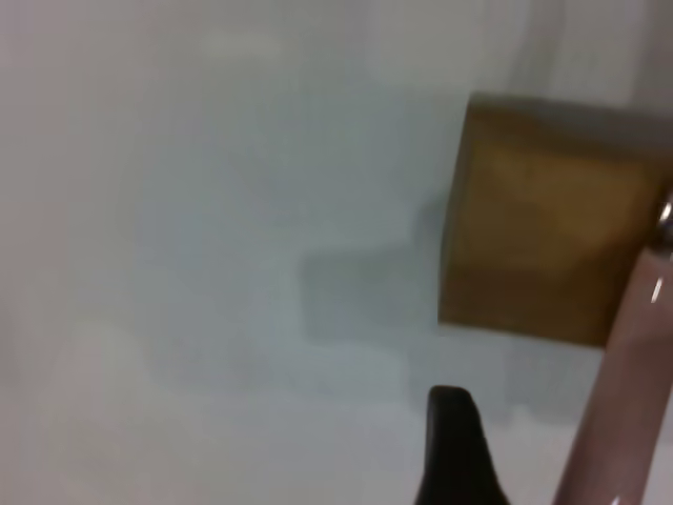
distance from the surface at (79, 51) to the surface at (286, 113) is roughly 4.8 cm
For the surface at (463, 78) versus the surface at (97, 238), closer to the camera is the surface at (463, 78).
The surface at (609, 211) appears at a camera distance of 10.5 cm.
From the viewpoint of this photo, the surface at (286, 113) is 14.0 cm away.
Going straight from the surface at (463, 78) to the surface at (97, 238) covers 9.6 cm.
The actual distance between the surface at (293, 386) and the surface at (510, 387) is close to 5.5 cm.
